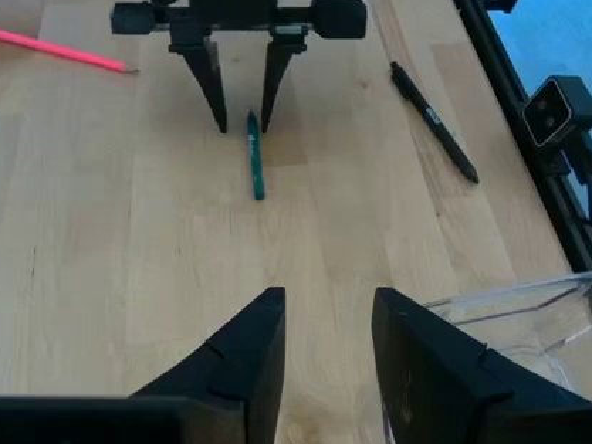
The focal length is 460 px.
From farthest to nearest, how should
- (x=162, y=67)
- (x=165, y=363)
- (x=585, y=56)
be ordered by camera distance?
1. (x=585, y=56)
2. (x=162, y=67)
3. (x=165, y=363)

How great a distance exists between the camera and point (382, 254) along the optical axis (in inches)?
13.72

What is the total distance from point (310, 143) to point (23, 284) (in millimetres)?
244

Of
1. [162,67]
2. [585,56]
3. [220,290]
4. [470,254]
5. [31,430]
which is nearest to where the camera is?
[31,430]

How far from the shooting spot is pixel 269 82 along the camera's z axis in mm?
369

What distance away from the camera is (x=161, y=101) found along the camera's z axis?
1.335 ft

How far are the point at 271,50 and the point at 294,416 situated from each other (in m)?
0.260

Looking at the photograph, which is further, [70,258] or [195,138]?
[195,138]

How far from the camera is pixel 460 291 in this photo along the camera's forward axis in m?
0.339

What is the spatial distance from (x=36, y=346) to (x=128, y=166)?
0.152 metres

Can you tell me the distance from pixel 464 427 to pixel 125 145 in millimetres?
370

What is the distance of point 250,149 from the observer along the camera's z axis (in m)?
0.383

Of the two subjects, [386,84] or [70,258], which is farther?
[386,84]

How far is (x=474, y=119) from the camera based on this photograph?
16.74 inches

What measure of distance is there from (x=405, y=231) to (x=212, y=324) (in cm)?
16.3

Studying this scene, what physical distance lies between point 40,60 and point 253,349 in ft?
1.481

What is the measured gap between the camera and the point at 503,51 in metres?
0.471

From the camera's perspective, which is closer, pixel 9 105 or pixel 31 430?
pixel 31 430

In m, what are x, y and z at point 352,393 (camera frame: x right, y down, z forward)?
(0.037, 0.112, 0.297)

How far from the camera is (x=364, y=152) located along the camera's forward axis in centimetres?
39.6

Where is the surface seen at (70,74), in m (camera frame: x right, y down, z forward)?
(-0.205, -0.134, 0.415)

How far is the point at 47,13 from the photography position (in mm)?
454

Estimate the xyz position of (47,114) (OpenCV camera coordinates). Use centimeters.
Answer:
(-21.3, -9.3, 39.1)
